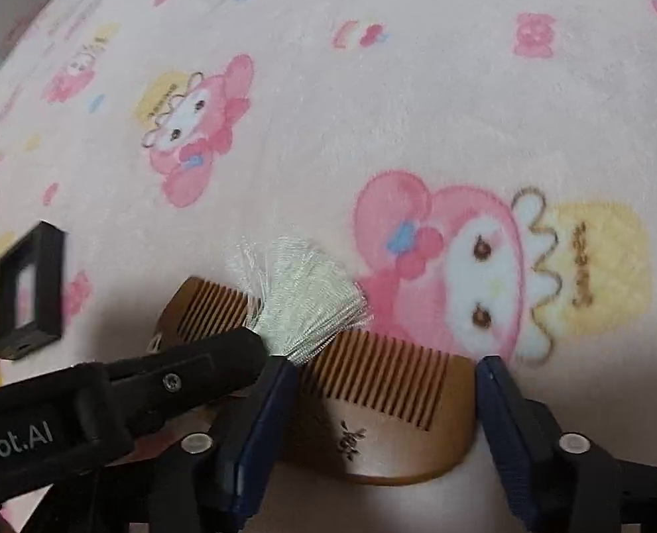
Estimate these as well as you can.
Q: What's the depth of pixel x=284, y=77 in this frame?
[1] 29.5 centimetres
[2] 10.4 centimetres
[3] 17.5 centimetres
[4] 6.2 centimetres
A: 3
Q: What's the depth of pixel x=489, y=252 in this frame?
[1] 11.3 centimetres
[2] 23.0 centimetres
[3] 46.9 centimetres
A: 1
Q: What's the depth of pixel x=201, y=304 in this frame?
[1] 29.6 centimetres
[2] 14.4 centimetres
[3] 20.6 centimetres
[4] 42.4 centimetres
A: 2
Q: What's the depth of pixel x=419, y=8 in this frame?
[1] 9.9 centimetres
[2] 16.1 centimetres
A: 2
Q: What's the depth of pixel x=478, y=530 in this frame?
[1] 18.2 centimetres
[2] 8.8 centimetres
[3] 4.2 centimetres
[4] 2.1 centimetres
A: 2
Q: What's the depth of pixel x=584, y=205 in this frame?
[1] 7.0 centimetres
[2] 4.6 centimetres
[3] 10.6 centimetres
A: 3
